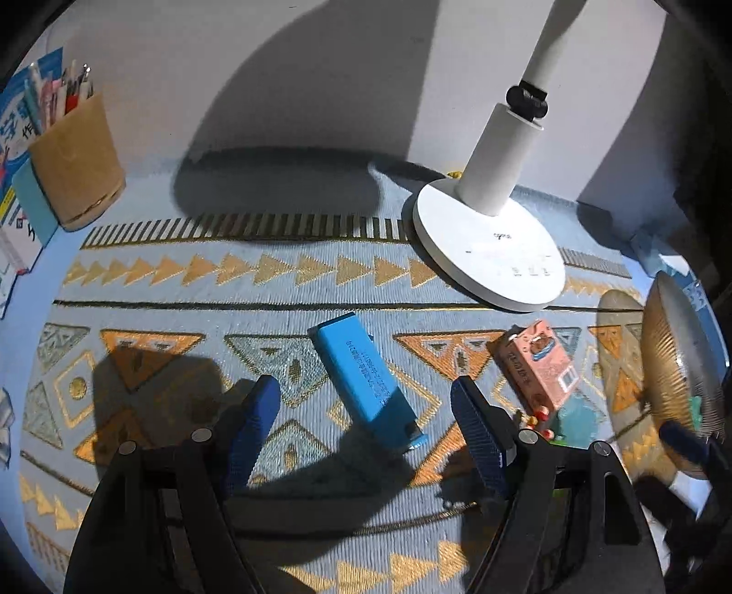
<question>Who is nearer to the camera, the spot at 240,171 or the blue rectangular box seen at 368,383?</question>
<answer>the blue rectangular box seen at 368,383</answer>
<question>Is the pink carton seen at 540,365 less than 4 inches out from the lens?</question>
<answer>no</answer>
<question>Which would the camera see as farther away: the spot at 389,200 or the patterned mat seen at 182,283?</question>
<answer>the spot at 389,200</answer>
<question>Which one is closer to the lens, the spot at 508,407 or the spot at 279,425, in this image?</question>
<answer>the spot at 279,425</answer>
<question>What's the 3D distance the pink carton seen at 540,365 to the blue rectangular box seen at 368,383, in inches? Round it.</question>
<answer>4 inches</answer>
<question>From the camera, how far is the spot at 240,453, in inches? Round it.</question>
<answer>3 inches</answer>
